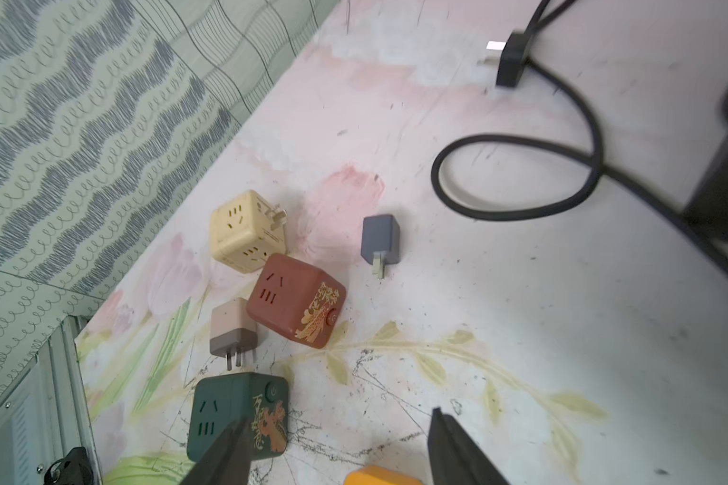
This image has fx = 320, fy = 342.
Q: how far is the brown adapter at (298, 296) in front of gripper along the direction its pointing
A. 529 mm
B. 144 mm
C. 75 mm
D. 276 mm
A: B.
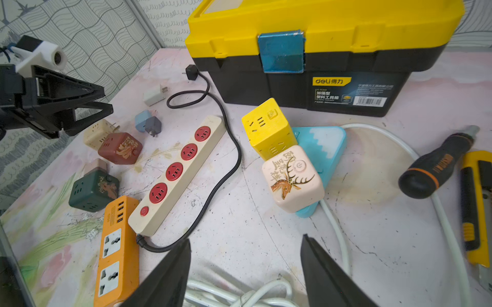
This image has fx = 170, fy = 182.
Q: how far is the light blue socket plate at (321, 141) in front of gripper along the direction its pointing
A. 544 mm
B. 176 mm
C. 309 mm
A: B.
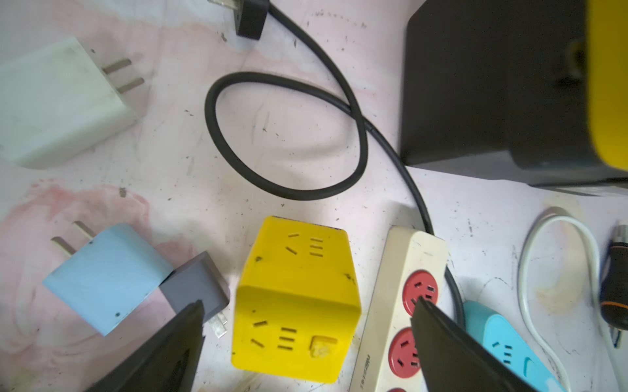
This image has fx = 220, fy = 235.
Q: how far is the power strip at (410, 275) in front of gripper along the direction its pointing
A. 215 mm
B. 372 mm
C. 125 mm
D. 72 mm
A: D.
